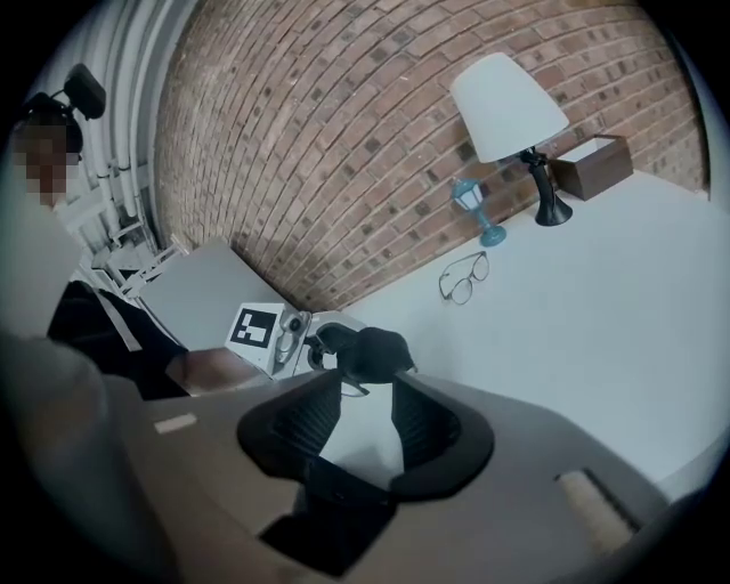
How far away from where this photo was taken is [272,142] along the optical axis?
44.3 cm

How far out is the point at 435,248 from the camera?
1.815 feet

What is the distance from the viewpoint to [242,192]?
600 mm

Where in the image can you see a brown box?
(587, 165)

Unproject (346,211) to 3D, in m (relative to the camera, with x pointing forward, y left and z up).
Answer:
(0.558, 0.082, 0.256)

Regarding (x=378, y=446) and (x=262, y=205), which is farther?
(x=262, y=205)

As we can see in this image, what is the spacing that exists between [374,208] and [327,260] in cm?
30.8

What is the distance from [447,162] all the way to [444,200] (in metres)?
0.107

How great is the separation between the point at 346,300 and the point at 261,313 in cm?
64.1

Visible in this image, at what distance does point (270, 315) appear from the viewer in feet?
0.694

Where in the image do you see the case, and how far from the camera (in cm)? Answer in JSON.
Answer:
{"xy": [375, 353], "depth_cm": 15.9}

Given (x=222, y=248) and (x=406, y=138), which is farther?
(x=222, y=248)

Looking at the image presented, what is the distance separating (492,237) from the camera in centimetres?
38.7

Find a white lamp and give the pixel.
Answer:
(508, 108)

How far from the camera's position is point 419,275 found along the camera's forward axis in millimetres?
582

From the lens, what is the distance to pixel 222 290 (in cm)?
65.6

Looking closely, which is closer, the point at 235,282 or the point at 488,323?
the point at 488,323

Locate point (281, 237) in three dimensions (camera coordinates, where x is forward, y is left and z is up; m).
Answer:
(0.707, 0.399, 0.218)

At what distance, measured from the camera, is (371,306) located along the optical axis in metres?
0.681

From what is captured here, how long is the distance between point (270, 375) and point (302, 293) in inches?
30.90
